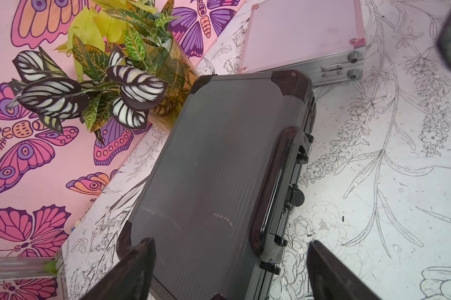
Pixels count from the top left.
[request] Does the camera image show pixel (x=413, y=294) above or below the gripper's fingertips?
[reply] below
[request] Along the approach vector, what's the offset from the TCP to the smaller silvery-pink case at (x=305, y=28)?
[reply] roughly 33.3 cm
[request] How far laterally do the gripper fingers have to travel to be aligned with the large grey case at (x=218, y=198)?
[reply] 1.6 cm to the left
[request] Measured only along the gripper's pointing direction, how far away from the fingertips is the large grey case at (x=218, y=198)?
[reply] roughly 11.7 cm
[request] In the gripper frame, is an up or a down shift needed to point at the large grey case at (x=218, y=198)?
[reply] down
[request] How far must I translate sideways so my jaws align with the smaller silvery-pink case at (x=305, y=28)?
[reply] 13.6 cm to the right
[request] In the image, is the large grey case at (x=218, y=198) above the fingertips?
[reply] yes
